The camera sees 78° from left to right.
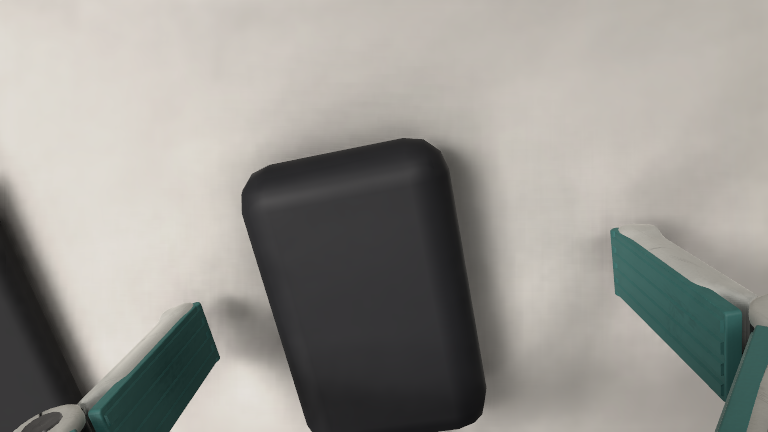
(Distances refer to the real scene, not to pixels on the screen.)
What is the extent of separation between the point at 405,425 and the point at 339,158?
97 mm

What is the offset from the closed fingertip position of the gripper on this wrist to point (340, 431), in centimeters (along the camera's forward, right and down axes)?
(0.1, -2.2, 4.9)

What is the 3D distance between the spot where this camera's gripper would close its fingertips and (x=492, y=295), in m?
0.04

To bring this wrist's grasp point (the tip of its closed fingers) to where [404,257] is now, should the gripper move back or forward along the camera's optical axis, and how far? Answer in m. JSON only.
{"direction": "back", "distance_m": 0.020}

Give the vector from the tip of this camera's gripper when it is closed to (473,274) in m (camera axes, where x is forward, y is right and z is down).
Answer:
(0.009, 0.027, -0.007)

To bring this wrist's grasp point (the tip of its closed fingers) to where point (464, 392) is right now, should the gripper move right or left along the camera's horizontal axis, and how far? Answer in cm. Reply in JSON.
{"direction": "right", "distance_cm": 2.1}

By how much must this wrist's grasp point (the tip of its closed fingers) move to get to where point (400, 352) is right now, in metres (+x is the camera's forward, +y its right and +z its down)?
(-0.010, -0.001, 0.017)

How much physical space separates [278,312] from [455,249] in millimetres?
63

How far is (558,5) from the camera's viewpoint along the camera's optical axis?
149 millimetres

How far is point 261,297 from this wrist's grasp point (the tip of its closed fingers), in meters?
0.06

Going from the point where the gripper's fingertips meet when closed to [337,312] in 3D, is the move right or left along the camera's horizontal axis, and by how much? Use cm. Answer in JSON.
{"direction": "left", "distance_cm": 2.2}

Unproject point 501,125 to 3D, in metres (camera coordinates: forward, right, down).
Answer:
(0.161, 0.040, -0.031)

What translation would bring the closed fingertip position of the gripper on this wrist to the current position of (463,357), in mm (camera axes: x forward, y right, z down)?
(-8, 20, 19)

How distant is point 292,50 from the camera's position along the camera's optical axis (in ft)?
0.52

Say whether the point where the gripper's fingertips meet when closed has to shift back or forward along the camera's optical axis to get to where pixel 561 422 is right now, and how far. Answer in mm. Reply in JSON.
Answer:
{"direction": "forward", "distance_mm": 27}

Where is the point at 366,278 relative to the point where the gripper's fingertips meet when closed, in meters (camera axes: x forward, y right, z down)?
(-0.017, -0.012, -0.009)

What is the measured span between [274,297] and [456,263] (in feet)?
0.20

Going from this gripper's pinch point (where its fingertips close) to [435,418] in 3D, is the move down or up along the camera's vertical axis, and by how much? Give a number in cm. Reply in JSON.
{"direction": "down", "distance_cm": 4.3}

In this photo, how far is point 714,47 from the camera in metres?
0.15

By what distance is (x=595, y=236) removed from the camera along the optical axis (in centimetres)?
17.2
